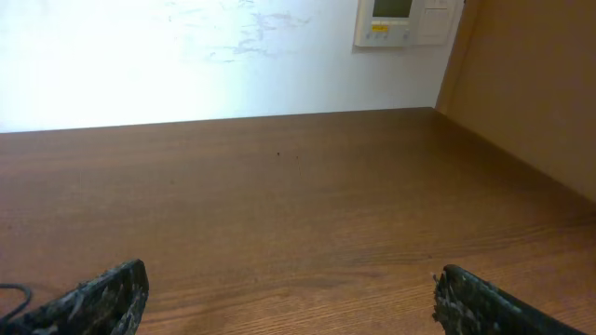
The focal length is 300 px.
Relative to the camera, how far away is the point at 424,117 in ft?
2.226

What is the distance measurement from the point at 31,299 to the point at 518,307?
355 mm

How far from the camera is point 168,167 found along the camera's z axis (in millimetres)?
453

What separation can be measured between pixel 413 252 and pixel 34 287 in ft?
1.230

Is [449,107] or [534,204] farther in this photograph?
[449,107]

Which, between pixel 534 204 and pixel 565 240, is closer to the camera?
pixel 565 240

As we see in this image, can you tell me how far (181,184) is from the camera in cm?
41.8

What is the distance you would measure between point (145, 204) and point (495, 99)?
642 millimetres

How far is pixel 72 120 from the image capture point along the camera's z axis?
54.0cm

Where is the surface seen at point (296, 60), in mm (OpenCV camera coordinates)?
(2, -211, 595)

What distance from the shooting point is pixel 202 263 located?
30.7 centimetres

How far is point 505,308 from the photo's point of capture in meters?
0.066

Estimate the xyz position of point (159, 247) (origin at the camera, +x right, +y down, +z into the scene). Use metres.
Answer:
(-0.145, 0.086, 0.322)

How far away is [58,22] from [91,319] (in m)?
0.568

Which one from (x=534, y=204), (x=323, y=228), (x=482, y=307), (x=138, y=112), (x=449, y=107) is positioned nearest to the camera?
(x=482, y=307)

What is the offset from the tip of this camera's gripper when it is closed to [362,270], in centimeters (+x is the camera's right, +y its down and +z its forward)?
(6.9, 7.2, 21.6)

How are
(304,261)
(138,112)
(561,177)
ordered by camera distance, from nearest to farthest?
(304,261) → (561,177) → (138,112)

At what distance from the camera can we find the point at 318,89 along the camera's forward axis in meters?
0.641

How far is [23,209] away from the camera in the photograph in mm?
358

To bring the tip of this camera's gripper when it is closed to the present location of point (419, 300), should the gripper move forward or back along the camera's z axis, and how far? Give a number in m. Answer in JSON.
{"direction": "forward", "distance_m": 0.188}

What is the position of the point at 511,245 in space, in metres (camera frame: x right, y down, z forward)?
(0.253, 0.092, 0.350)

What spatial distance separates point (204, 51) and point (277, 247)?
0.390 meters

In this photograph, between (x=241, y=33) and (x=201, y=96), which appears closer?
(x=241, y=33)

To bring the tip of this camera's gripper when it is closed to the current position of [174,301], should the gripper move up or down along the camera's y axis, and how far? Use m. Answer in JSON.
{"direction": "down", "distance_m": 0.086}

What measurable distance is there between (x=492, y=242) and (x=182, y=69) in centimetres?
54.6

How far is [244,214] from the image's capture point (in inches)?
14.72

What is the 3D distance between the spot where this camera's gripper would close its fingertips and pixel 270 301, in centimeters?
20.1
